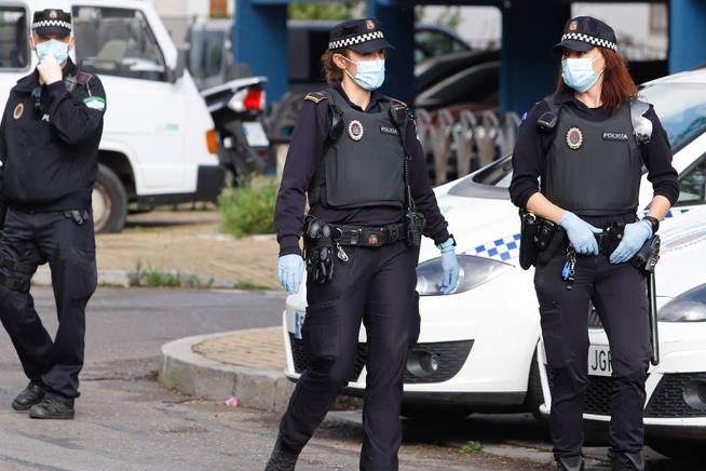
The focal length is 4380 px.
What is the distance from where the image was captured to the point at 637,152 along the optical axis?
15.3 meters

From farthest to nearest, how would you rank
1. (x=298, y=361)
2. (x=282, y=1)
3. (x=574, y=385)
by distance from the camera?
(x=282, y=1)
(x=298, y=361)
(x=574, y=385)

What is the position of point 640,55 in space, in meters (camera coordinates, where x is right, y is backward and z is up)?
(4.75, -72.28, 2.97)

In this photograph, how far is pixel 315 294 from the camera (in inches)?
603

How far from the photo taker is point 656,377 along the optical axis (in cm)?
1661

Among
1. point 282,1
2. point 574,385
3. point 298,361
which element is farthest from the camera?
point 282,1

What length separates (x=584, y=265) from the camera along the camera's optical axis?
592 inches

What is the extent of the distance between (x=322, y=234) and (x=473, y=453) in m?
3.88

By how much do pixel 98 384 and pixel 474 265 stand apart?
4932 millimetres

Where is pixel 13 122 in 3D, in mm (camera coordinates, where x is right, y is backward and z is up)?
(-1515, -19505, 503)

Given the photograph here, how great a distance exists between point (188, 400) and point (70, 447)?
3.66m

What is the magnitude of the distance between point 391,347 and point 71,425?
443 centimetres

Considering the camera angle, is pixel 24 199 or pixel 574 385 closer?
pixel 574 385

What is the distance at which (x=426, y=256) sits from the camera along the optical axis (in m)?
18.6

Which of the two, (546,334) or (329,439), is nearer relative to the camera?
(546,334)

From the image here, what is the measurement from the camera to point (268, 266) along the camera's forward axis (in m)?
32.8

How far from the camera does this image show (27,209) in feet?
64.1

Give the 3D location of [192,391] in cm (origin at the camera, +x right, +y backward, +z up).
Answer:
(-80, -2196, -78)

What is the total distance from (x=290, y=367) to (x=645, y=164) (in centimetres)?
396

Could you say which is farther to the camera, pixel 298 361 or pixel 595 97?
pixel 298 361

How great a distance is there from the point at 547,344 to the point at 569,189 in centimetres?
54

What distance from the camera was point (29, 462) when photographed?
16.9 meters

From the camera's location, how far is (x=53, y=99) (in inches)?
756
